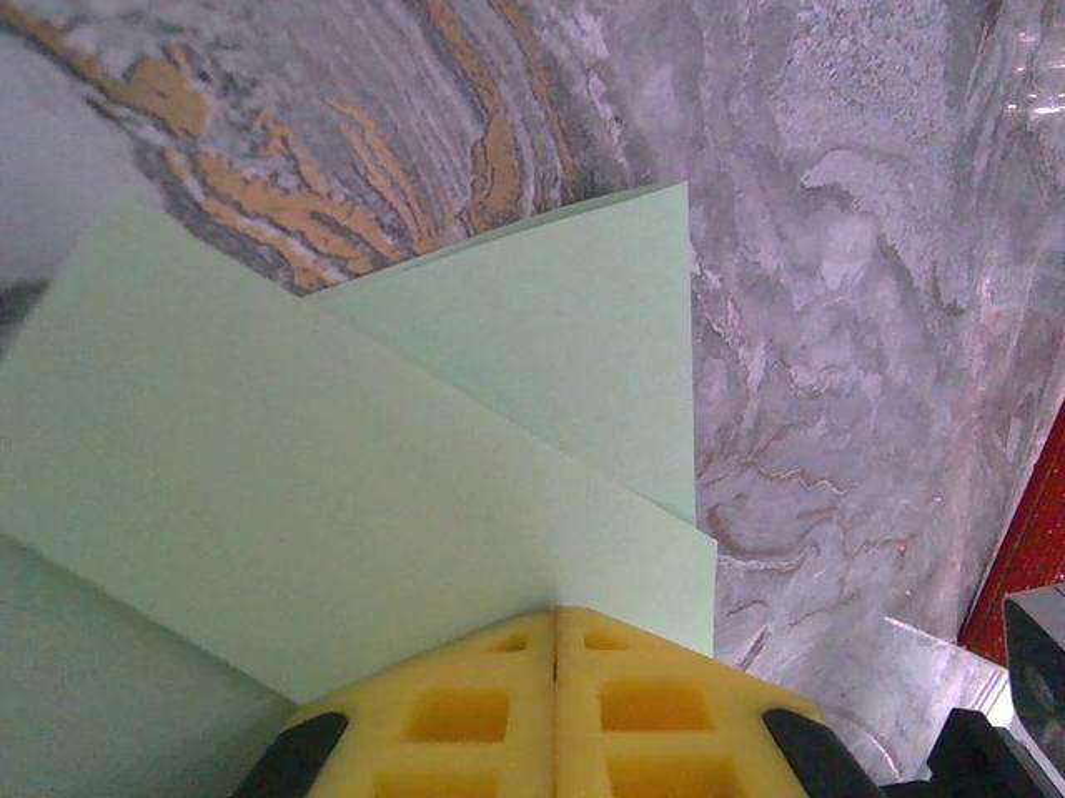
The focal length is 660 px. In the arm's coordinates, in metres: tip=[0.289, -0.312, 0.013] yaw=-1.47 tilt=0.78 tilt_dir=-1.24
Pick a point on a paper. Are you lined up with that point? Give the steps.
Paper: pixel (333, 464)
Where the gripper would land, going straight down: (549, 645)
Offset right in the picture ≈ -0.030 m
Offset up in the picture ≈ 0.036 m
Picture right, in the arm's axes = (cos(yaw), sin(yaw)) = (cos(-1.47), sin(-1.47)) = (0.101, -0.995)
Picture up, in the arm's axes = (-sin(yaw), cos(yaw)) = (0.995, 0.101)
Move = offset right · picture right + offset up · picture up = -0.030 · (0.101, -0.995) + 0.036 · (0.995, 0.101) = (0.033, 0.033) m
Target = tip + move = (0.289, -0.312) + (0.033, 0.033) = (0.322, -0.279) m
Length of the move = √(0.033² + 0.033²) = 0.047 m
Lined up (within 0.02 m)? 0.047 ≥ 0.02, so no
